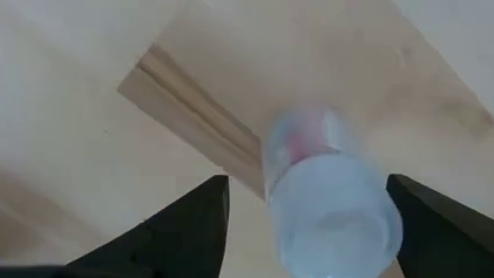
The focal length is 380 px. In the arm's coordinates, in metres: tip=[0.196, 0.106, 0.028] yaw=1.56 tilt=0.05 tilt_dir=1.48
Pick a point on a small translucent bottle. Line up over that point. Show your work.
Small translucent bottle: at (329, 211)
Spot straight below the gripper: (309, 190)
Error right in the picture ~ 0.000 m
Error up in the picture ~ 0.011 m (measured in the arm's xy plane; from this camera angle, the point appears below the landing spot)
Picture right, in the arm's axes = (cos(yaw), sin(yaw)) = (cos(1.56), sin(1.56)) = (0.011, 1.000)
Picture up, in the arm's axes = (-sin(yaw), cos(yaw)) = (-1.000, 0.011)
Move = error right * picture right + error up * picture up = 0.000 * (0.011, 1.000) + 0.011 * (-1.000, 0.011) = (-0.011, 0.000) m
Goal = tip + move = (0.196, 0.106) + (-0.011, 0.000) = (0.185, 0.106) m
Distance to move = sqrt((-0.011)**2 + 0.000**2) = 0.011 m
Lined up already (within 0.02 m)? 0.011 < 0.02, so yes
